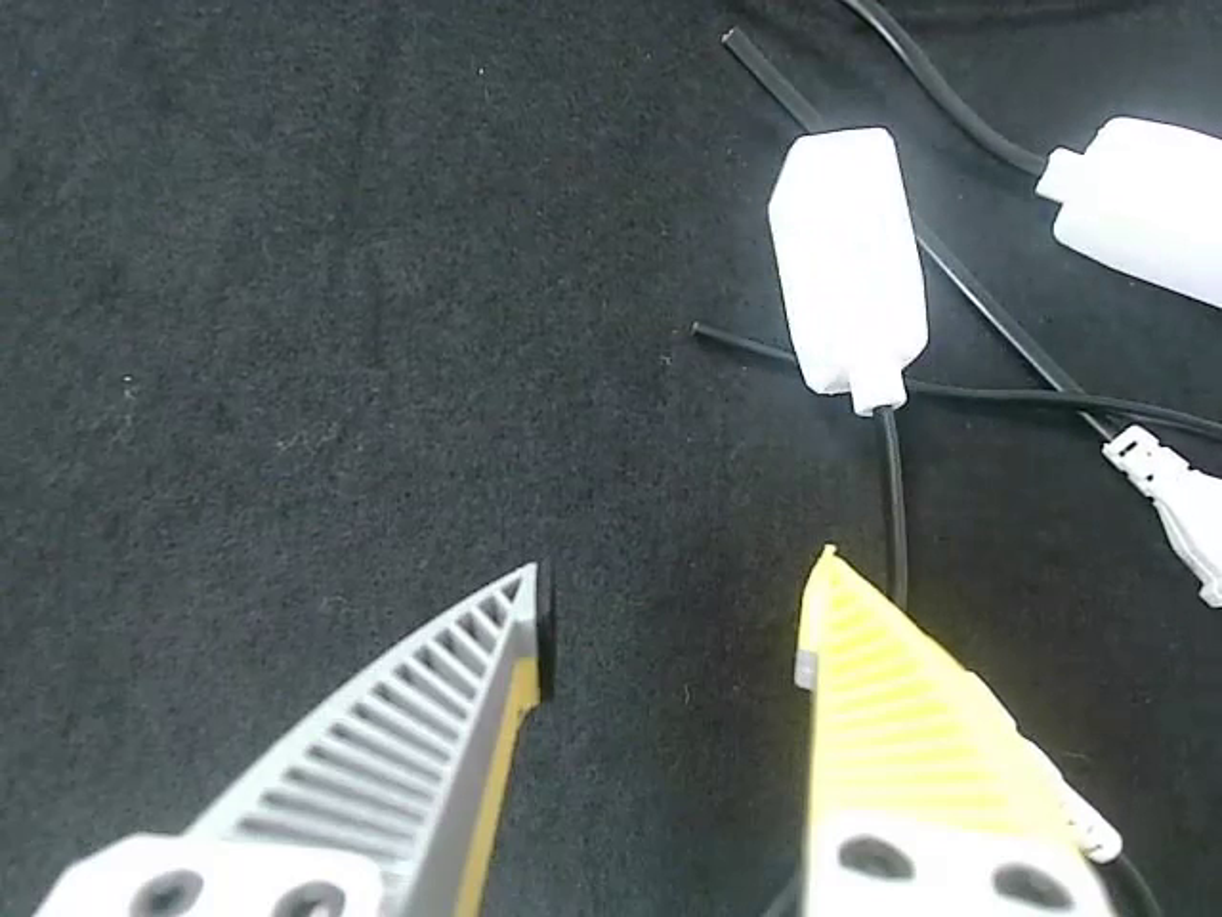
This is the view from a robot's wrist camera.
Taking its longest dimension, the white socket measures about 58 millimeters.
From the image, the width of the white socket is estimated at 27 millimeters.
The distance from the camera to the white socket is 172 millimeters.
